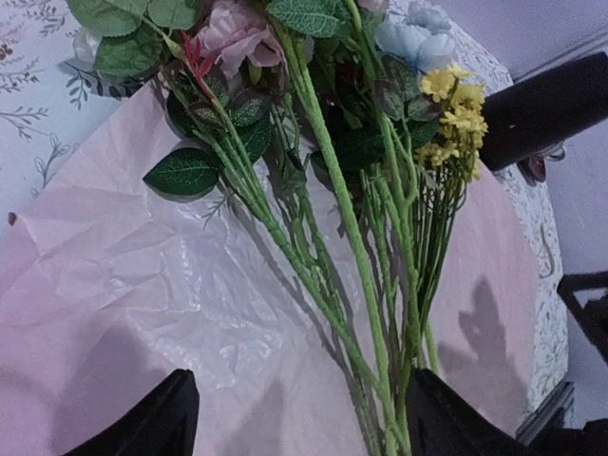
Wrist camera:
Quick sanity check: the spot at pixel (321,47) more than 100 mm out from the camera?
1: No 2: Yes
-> 2
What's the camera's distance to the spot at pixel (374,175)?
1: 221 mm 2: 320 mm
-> 1
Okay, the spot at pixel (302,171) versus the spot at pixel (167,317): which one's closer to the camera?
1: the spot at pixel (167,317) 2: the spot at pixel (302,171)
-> 1
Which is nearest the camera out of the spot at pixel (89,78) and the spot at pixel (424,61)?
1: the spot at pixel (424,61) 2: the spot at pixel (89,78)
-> 2
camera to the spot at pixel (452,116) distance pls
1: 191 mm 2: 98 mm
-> 1
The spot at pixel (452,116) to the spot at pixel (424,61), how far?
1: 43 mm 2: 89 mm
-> 1
